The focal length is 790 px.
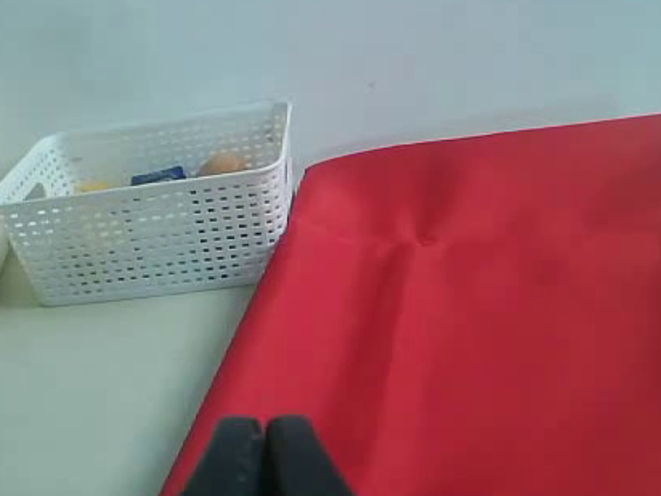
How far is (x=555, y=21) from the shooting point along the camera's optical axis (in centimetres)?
66.7

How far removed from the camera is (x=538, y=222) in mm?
559

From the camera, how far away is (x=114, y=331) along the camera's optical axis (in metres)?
0.538

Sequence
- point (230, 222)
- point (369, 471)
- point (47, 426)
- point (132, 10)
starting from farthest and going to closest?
point (132, 10)
point (230, 222)
point (47, 426)
point (369, 471)

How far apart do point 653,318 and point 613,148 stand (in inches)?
7.60

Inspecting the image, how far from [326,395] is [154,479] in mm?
100

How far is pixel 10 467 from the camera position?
421 millimetres

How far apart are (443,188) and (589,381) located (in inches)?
9.00

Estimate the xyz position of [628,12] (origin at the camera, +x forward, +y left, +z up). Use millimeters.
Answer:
(669, -238, 190)

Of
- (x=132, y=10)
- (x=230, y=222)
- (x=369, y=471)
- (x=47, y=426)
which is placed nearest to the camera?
(x=369, y=471)

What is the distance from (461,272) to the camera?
51.9cm

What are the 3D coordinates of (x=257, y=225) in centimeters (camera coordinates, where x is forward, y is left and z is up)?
(54.1, 5.0, 1.5)

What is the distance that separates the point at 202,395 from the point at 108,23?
1.100 ft

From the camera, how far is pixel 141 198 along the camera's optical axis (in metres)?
0.529

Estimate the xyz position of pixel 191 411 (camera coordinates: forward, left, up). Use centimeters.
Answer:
(44.7, 7.9, -9.4)

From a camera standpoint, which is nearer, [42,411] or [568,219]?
[42,411]

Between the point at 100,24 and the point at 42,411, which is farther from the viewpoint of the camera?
the point at 100,24

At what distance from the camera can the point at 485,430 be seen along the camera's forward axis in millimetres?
387

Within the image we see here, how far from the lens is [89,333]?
0.540m

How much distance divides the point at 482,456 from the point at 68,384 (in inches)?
10.30

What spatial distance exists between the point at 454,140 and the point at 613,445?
0.331m

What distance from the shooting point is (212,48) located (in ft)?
2.129

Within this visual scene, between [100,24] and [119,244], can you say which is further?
[100,24]
